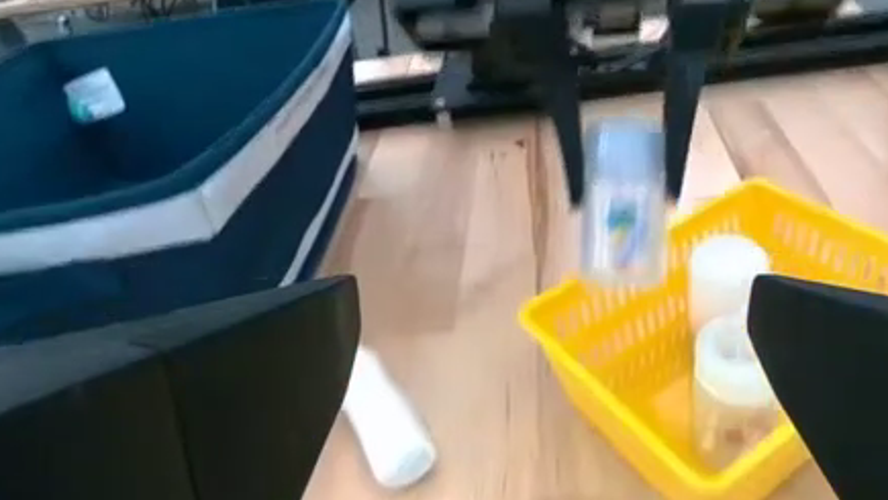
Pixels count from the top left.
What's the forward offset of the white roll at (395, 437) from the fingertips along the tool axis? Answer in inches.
5.4 inches
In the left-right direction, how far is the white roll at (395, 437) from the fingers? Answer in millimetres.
left: 57 millimetres
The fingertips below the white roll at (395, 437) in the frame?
no
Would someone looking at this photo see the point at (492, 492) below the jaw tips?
yes
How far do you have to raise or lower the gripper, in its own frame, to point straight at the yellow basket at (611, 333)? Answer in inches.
down: 4.2 inches
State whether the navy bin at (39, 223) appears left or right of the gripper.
left
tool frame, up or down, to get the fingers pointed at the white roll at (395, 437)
down
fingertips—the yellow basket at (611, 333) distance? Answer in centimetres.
20.1 centimetres
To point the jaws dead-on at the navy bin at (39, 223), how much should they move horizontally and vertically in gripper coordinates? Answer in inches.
left: 8.3 inches, down: 2.1 inches
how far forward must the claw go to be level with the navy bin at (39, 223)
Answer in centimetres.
16.4 centimetres
